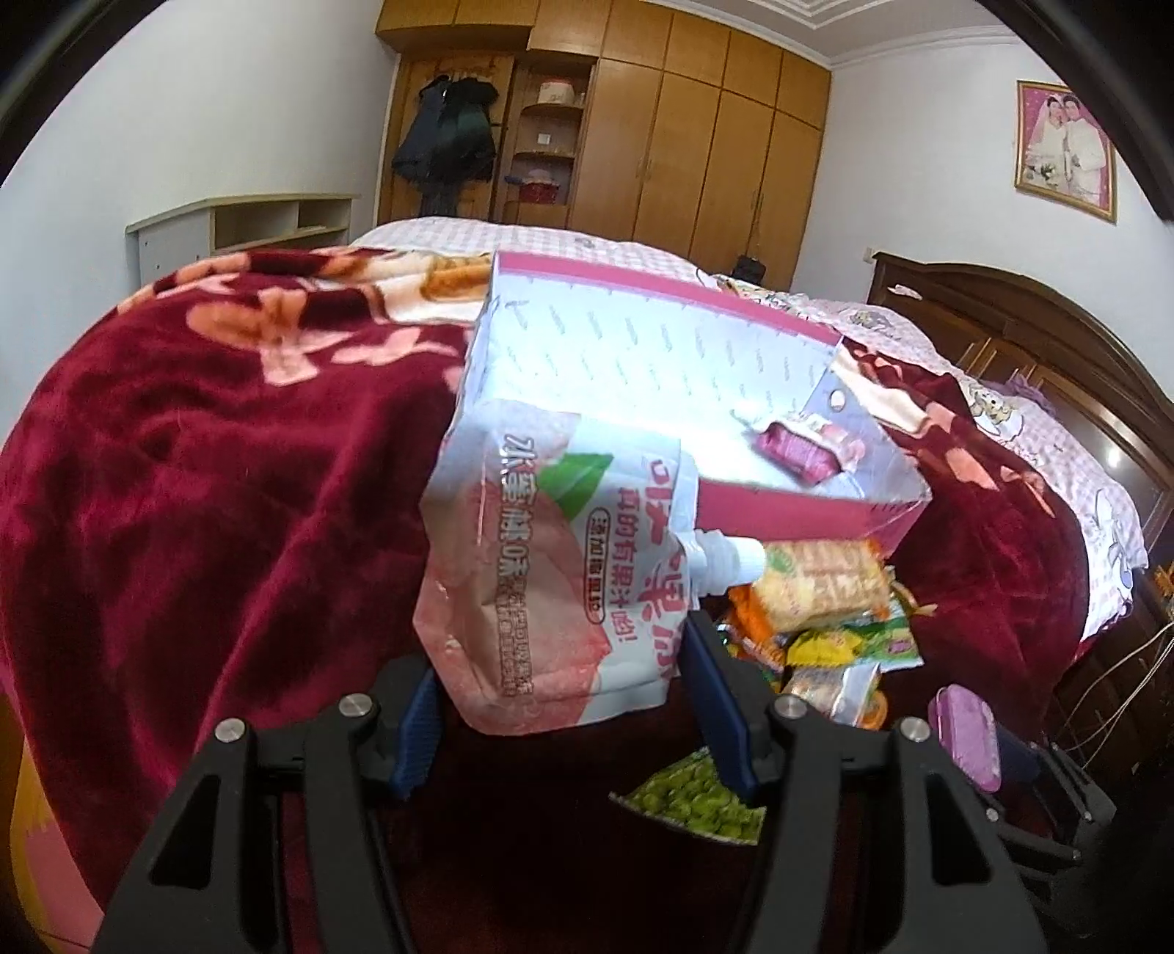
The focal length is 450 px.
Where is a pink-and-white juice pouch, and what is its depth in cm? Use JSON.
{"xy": [558, 580], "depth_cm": 9.5}
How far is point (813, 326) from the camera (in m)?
0.290
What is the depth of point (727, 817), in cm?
11.1
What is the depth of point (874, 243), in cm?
174.0
